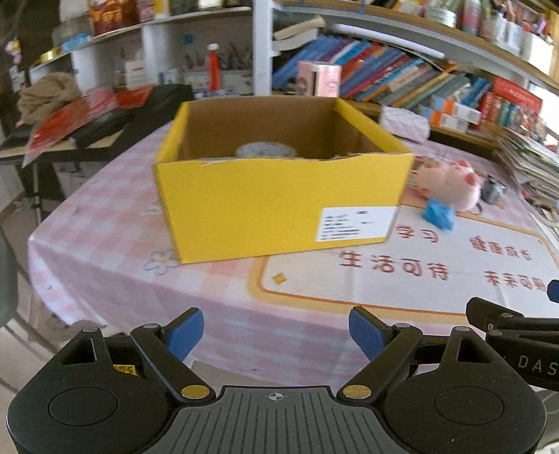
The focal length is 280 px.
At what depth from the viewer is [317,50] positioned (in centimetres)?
63.6

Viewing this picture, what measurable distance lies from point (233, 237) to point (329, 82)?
0.365 meters

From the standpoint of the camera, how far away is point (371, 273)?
27.2 cm

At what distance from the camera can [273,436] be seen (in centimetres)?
4.4

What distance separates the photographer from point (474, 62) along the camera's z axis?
598 millimetres

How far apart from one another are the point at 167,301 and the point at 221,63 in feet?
2.693

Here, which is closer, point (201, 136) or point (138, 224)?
point (138, 224)

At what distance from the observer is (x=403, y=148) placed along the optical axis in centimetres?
24.9

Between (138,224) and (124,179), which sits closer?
(138,224)

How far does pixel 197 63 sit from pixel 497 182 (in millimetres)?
933

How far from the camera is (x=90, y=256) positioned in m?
0.275

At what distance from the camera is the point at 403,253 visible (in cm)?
29.7

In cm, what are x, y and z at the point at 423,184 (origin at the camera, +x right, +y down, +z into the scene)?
(21.6, -6.7, 37.1)

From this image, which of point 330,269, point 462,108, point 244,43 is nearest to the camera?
point 330,269

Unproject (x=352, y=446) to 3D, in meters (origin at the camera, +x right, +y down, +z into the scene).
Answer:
(0.014, 0.042, 0.039)

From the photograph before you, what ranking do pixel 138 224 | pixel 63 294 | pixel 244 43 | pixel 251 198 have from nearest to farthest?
pixel 251 198, pixel 138 224, pixel 63 294, pixel 244 43

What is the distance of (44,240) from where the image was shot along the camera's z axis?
29.1 cm

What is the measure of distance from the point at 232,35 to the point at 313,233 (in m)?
0.897

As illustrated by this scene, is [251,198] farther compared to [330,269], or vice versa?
[330,269]

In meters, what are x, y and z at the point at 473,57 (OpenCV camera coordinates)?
(0.614, -0.554, 0.589)

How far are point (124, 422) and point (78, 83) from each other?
123.4cm

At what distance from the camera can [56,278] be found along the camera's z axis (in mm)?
337

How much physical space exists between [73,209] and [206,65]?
2.254 ft
